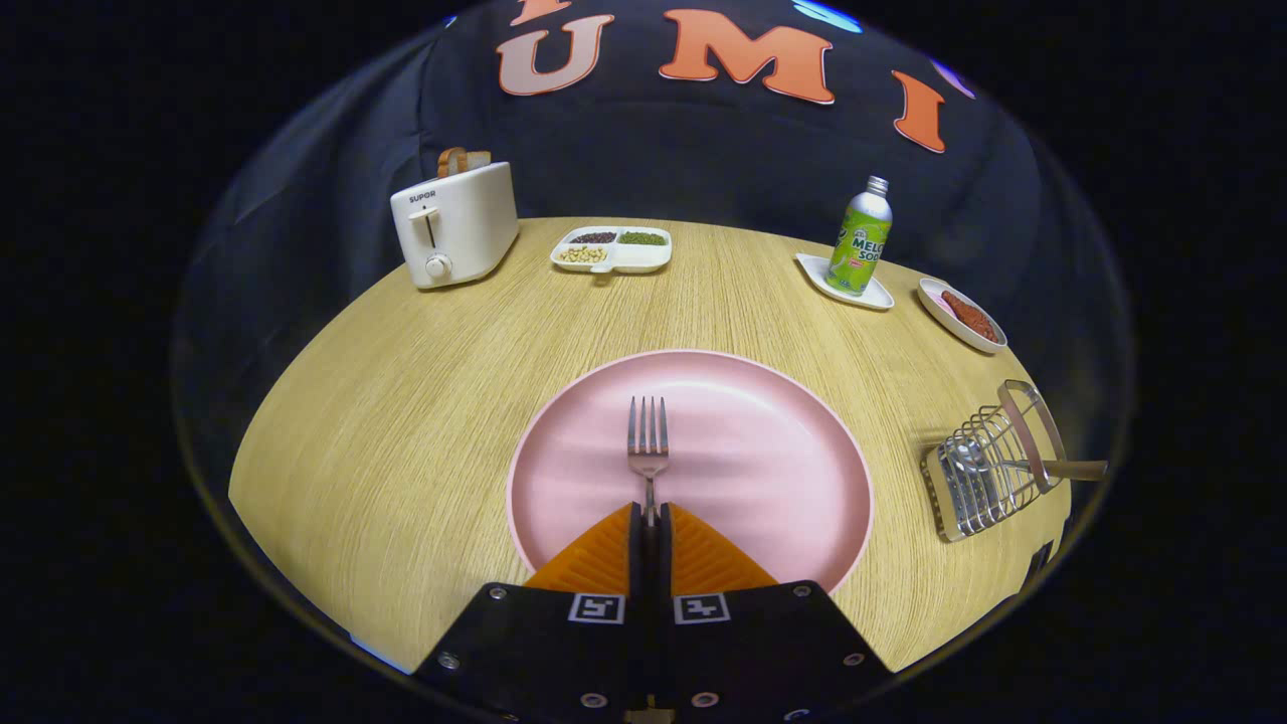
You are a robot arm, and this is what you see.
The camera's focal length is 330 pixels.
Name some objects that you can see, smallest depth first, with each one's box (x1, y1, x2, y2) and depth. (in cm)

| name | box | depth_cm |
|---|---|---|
| pink plate | [508, 350, 874, 591] | 19.8 |
| white toaster | [390, 162, 518, 289] | 28.6 |
| green bottle | [825, 176, 892, 296] | 29.2 |
| white divided tray | [550, 226, 673, 274] | 38.4 |
| white oval dish | [795, 253, 895, 310] | 38.4 |

